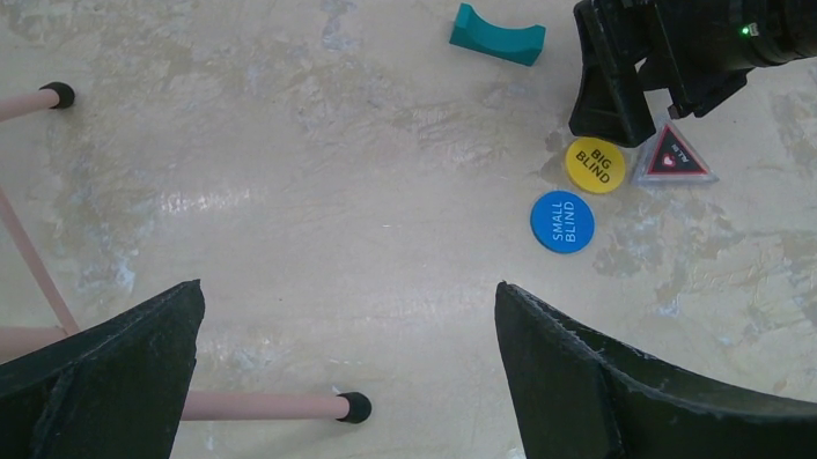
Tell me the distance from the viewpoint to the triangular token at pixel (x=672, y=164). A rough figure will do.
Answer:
About 404mm.
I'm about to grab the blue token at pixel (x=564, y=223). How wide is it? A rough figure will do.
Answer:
About 50mm.
